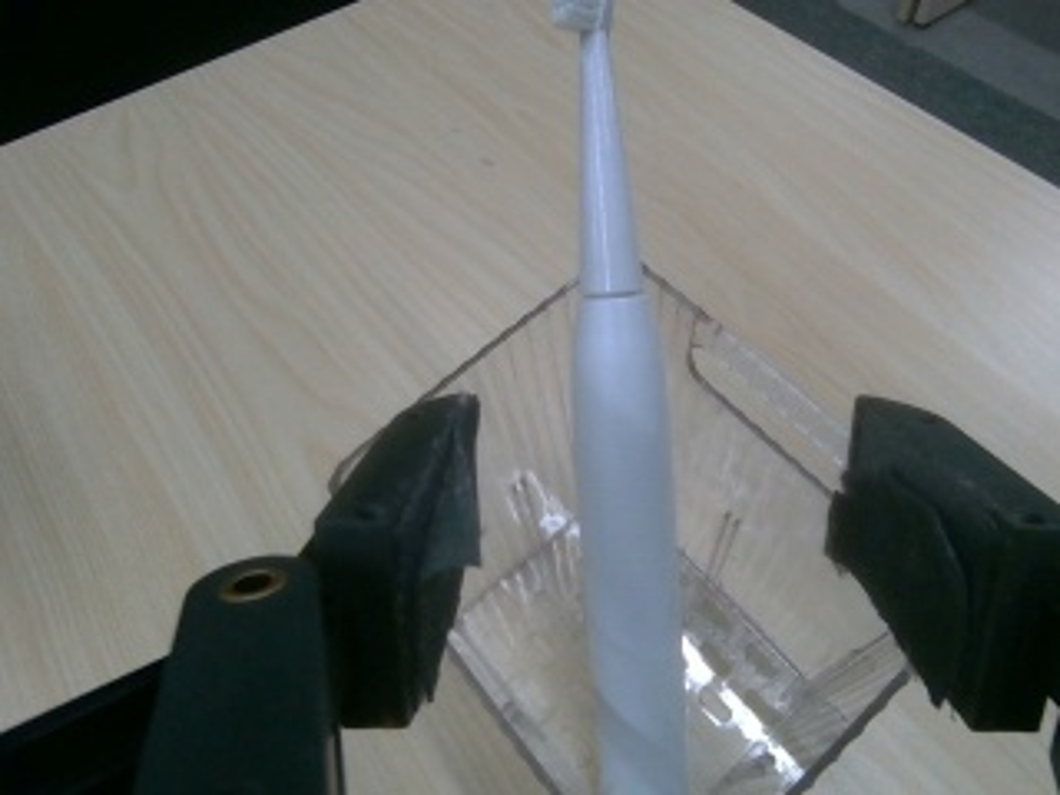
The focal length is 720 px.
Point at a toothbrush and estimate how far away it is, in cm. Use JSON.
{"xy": [617, 372], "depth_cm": 16.7}
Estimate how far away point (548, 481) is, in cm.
22.9
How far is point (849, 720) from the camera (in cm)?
13.4
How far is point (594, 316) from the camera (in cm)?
16.7
